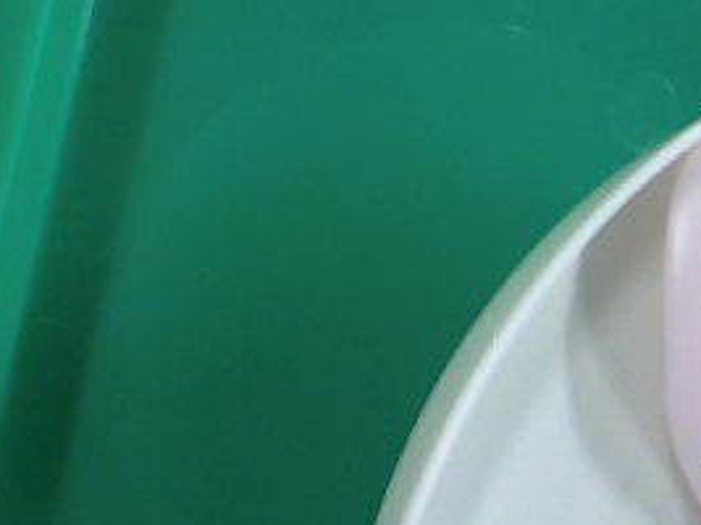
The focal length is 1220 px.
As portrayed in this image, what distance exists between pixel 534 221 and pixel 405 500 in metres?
0.10

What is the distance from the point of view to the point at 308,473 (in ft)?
0.78

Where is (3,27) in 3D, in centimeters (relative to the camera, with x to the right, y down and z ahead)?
(-5.1, -3.4, 17.4)

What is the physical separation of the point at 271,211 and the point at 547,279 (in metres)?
0.07

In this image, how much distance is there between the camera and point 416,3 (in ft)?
0.75

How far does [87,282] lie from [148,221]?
1.5 centimetres

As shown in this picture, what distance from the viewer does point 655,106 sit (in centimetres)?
24.9

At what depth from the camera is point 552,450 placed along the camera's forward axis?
17.3cm

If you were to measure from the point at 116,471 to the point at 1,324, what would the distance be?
0.04 metres

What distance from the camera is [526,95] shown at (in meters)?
0.24

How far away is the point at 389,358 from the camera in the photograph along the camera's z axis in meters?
0.24

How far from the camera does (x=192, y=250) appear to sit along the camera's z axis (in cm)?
22.2

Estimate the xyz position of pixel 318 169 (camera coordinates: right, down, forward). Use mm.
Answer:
(-6, -17, 227)

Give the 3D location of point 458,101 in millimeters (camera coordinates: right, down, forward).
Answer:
(21, -31, 234)

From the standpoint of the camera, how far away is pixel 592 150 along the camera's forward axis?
0.25 m

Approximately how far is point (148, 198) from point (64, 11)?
0.04 metres

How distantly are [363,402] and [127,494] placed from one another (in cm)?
4.8

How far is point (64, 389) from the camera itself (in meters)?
0.22
